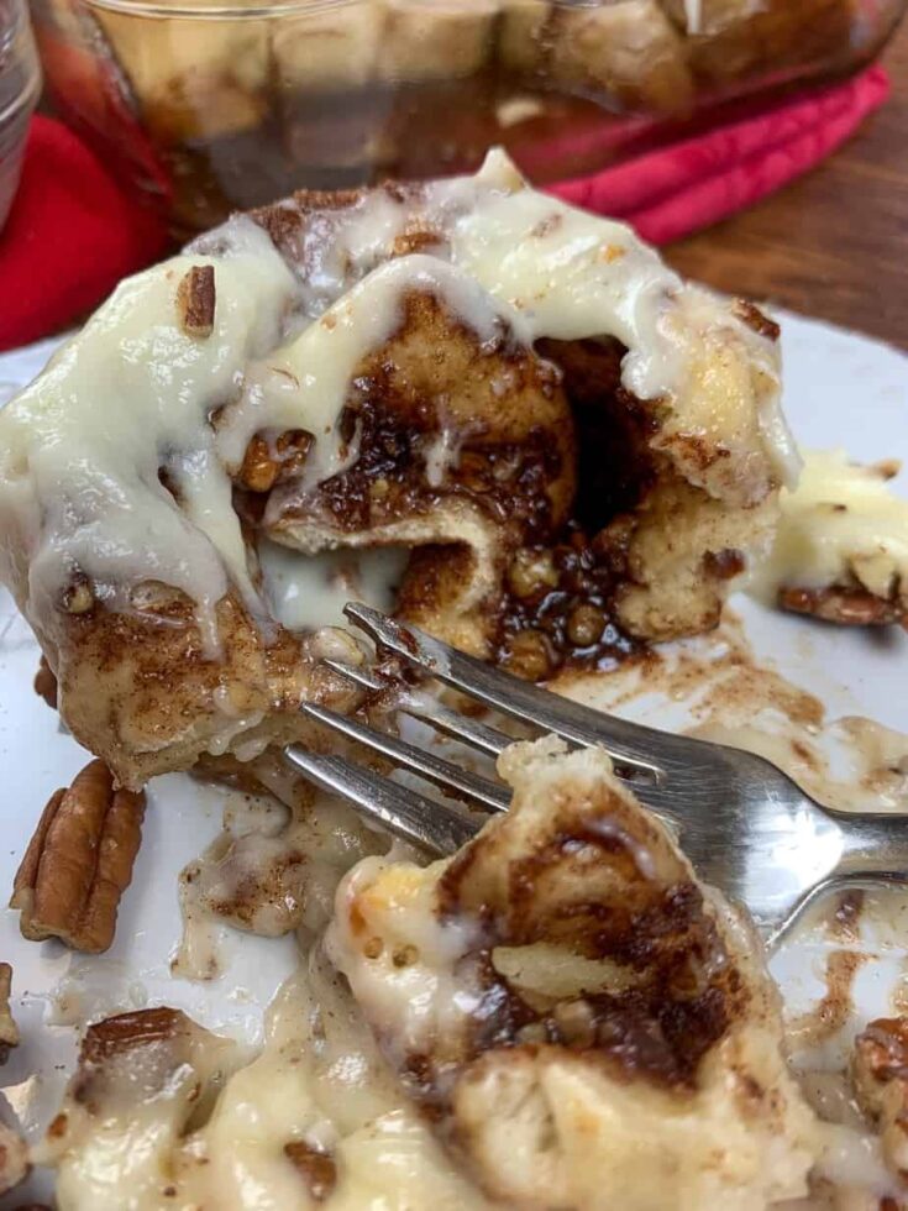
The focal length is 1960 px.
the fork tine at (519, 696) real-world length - 47 millimeters
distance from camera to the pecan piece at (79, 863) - 237 millimeters
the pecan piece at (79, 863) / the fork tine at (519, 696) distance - 58 millimeters
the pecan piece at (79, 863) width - 13 millimeters
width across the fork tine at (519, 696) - 4 millimeters
